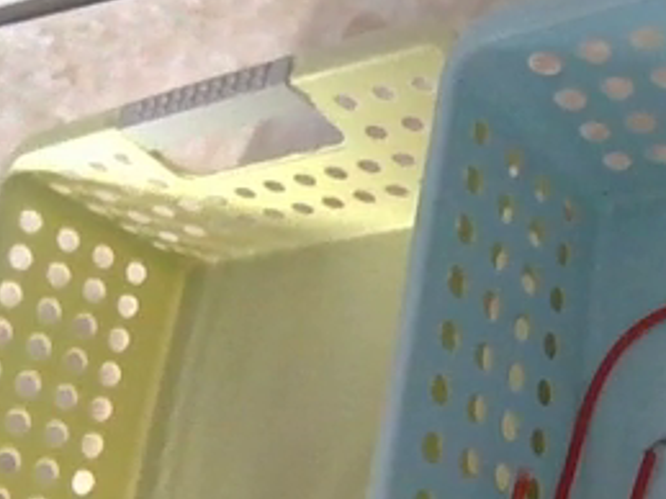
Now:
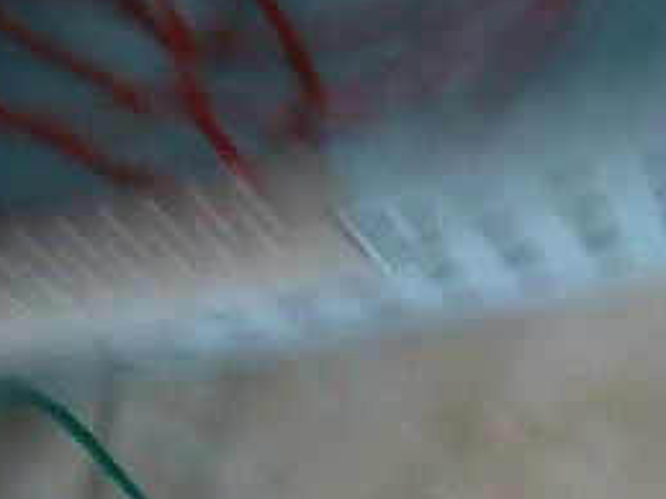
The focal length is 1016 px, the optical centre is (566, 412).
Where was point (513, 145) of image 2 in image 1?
out of view
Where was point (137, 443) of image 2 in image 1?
out of view
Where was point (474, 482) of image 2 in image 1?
out of view
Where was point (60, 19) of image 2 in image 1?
out of view
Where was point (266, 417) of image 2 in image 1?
out of view
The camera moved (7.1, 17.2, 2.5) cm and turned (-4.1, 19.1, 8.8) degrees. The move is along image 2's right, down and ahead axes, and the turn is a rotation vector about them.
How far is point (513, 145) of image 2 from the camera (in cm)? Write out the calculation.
Same point in image 1: out of view, so can't triangulate
Estimated depth ~ 12.5 cm
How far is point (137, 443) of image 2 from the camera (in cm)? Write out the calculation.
Same point in image 1: out of view, so can't triangulate
Estimated depth ~ 22.3 cm
